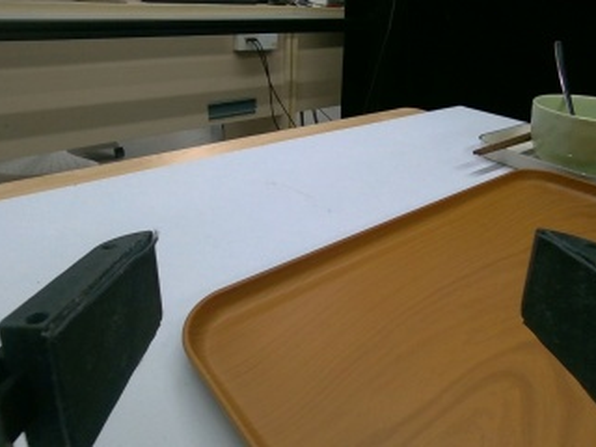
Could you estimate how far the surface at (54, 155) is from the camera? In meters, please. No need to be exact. The camera is 1.73 meters from the surface at (54, 155).
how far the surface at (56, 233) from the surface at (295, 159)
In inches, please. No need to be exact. The distance is about 9 inches.
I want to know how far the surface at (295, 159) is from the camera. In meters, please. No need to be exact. 0.43 meters or so.
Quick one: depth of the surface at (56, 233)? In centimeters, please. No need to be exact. 29 centimeters from the camera.
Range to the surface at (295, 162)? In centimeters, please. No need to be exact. I'd say 42 centimeters.
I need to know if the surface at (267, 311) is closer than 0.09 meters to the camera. No.
